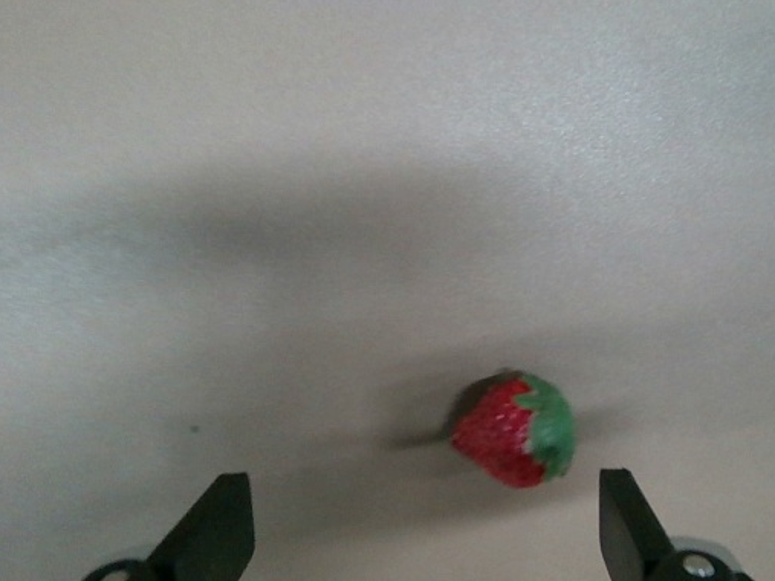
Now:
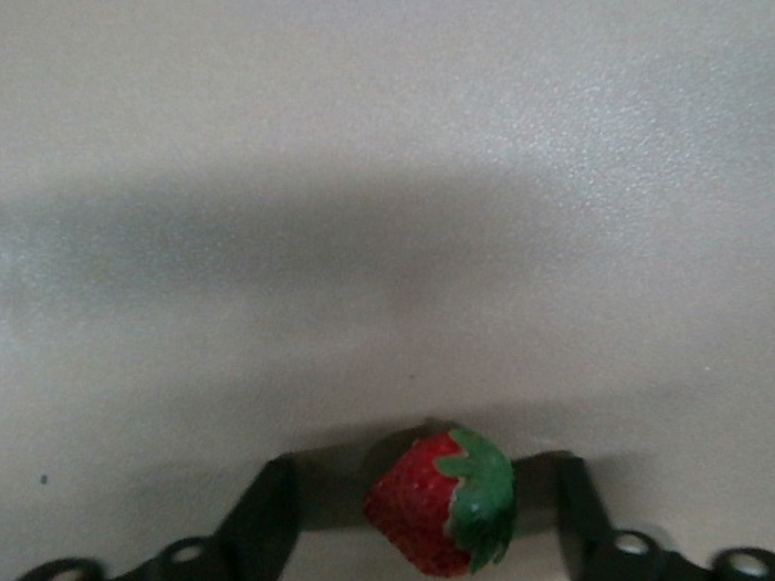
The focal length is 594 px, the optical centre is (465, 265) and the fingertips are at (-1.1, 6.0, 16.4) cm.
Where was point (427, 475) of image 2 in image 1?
[507, 408]
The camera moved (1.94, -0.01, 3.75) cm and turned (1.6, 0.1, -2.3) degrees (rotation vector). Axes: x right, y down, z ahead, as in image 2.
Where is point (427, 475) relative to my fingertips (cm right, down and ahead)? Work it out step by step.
Same point in image 1: (507, 408)
Lens distortion: small
Corrected for the turn = (507, 408) rotated by (-1.6, -0.1, 2.3) degrees = (500, 427)
Parallax in x = 500 - 427 = 73 px
Pixels from centre = 500 - 465 = 35 px
Depth = (focal length * move right - pixels from centre * move ahead) / parallax = (594 * 1.94 - 35 * 3.75) / 73 = (1152.36 - 131.25) / 73 = 1021.11 / 73 = 14.0 cm
Right of the camera = (x - centre x) * depth / focal length = (427 - 465) * 14.0 / 594 = -0.9 cm
Down from the camera = (y - centre y) * depth / focal length = (475 - 265) * 14.0 / 594 = 4.9 cm
From the fingertips = (right, down, depth) - fingertips = (-0.9, 4.9, 14.0) - (-1.1, 6.0, 16.4) = (0.2, -1.1, -2.4) cm
Between the fingers? maybe
